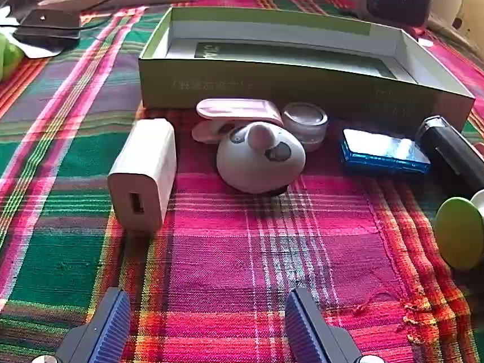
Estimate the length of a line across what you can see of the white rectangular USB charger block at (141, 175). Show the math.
Physical span ≈ 5.1 cm
Edge pixels: (128, 229), (156, 118)
Span in the image = √((156 − 128)² + (229 − 118)²) = 114 px
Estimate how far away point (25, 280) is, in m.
0.132
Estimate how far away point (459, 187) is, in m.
0.155
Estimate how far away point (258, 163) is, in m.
0.161
